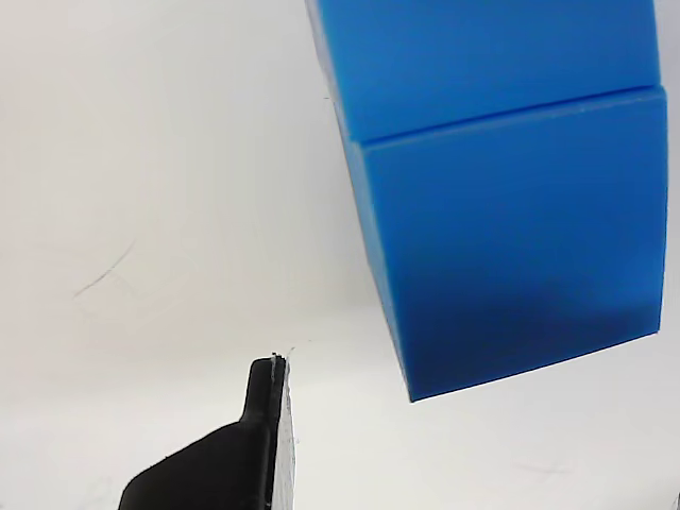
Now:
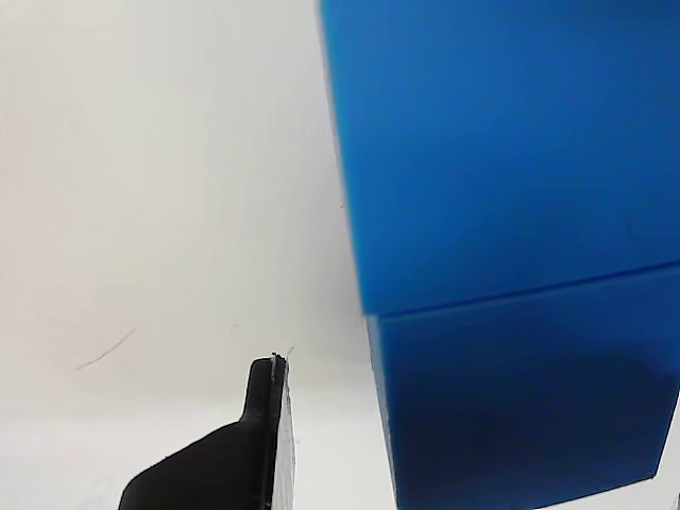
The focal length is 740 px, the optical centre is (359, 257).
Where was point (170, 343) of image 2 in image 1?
[167, 260]
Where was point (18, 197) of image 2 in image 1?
[18, 124]
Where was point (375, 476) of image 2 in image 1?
[379, 393]
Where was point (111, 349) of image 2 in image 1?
[110, 271]
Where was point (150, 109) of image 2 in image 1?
[140, 27]
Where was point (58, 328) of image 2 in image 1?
[58, 255]
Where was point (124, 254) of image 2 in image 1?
[120, 170]
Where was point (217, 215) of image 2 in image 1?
[207, 123]
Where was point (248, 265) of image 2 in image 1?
[238, 171]
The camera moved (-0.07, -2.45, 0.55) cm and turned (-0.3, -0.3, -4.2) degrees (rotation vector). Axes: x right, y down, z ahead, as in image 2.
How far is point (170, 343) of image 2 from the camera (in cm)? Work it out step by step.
Same point in image 1: (167, 260)
Lens distortion: too large to triangulate
Depth ≈ 17.1 cm
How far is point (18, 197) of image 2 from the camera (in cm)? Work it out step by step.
Same point in image 1: (18, 124)
Lens distortion: too large to triangulate
Depth ≈ 14.7 cm
